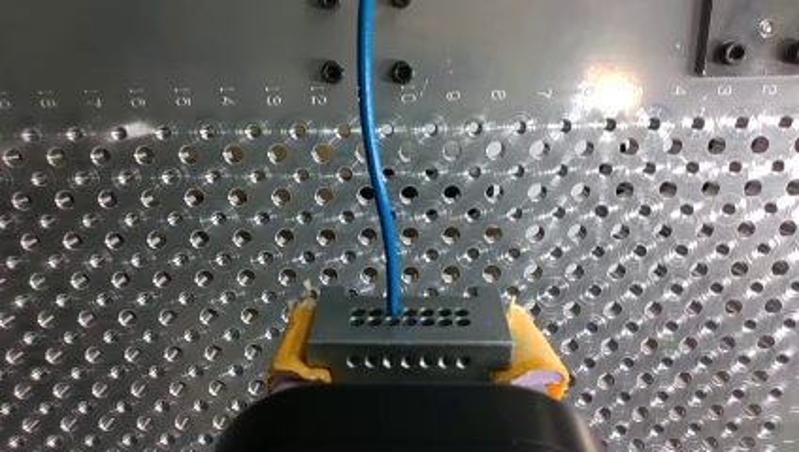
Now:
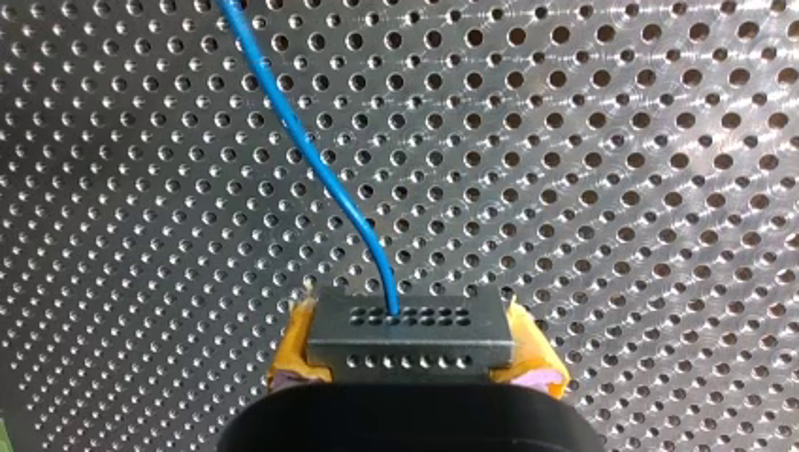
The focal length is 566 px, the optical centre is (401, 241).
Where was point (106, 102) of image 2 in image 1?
out of view
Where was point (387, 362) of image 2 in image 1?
moved
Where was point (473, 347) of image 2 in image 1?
moved
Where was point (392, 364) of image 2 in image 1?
moved
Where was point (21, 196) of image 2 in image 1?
out of view
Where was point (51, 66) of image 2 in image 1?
out of view
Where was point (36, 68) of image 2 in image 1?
out of view
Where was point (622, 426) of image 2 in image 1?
out of view
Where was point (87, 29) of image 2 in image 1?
out of view
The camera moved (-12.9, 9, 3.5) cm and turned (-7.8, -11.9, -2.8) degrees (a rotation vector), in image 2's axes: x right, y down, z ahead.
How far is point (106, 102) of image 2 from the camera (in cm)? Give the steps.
In image 1: out of view, so can't triangulate
Depth ≈ 33.1 cm
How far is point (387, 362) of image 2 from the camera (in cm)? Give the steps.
In image 1: it moved, so can't triangulate
Depth ≈ 11.3 cm
